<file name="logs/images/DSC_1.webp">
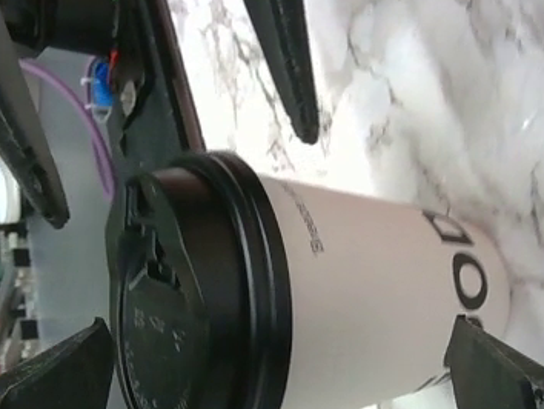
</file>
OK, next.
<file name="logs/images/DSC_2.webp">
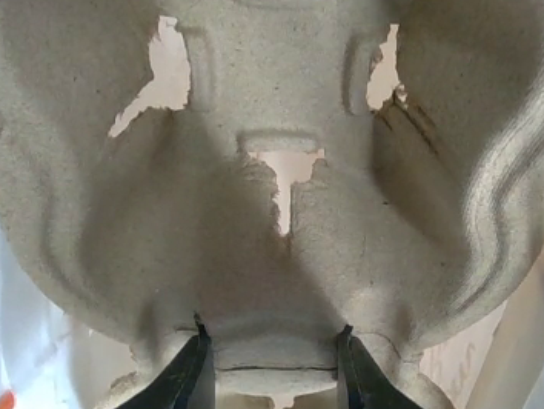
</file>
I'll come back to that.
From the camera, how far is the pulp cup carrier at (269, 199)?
14.5 cm

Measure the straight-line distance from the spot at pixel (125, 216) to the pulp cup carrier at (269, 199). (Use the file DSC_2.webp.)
3.4 cm

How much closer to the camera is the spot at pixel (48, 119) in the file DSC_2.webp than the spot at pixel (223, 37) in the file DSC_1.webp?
30.5 cm

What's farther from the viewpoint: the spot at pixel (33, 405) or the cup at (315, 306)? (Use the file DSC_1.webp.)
the cup at (315, 306)

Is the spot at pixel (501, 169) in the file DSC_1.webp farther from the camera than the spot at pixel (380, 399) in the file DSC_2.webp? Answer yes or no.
yes

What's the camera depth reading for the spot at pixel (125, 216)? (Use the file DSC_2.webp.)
13.3 cm

